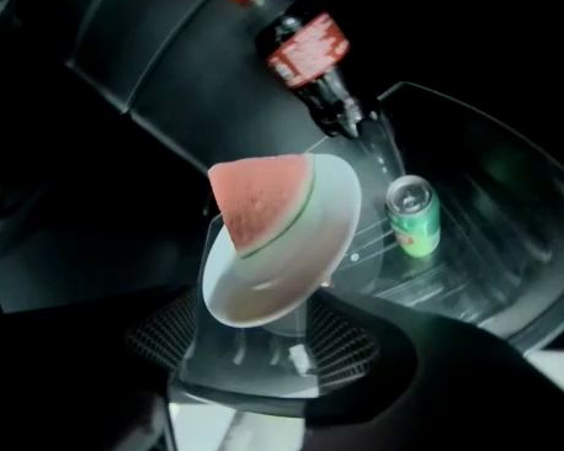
Input: Quick check: how far is the cola bottle at pixel [306, 51] from the green can at pixel [414, 216] (cm)? Tell me briefly.
Output: roughly 19.6 centimeters
Input: Say whether the green can at pixel [414, 216] is located less than 30 centimeters from the camera that shot this. (Y/N)
Output: Y
Input: Which is at a greater distance from the camera, the cola bottle at pixel [306, 51] or the spot at pixel [234, 90]? Answer in a sentence.
Output: The spot at pixel [234, 90] lies farther out.
Input: Which of the spot at pixel [219, 155] and the spot at pixel [350, 97] is at the greater distance from the camera? Answer in a sentence.
Output: That would be the spot at pixel [219, 155].
Input: How far from the spot at pixel [355, 132] is the spot at pixel [238, 97] (cm)? Tell me briefly.
Output: Looks like 16.6 centimeters.
